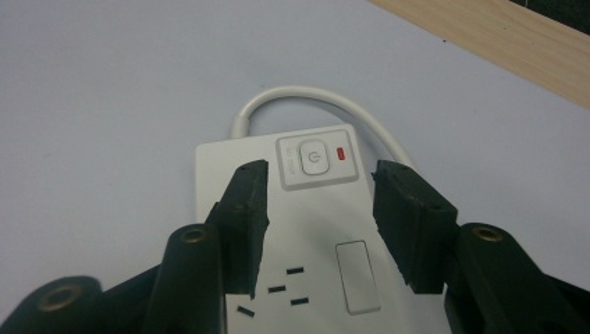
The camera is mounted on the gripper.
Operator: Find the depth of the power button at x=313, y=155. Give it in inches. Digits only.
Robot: 5.9
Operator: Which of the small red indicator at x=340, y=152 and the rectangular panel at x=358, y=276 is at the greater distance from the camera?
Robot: small red indicator
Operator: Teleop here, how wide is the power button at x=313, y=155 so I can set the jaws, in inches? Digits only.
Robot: 0.5
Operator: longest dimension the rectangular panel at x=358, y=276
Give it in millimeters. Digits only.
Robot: 29
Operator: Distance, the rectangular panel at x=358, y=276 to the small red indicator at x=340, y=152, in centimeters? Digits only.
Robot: 5.9
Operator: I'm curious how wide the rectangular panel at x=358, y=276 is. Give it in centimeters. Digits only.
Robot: 1.3
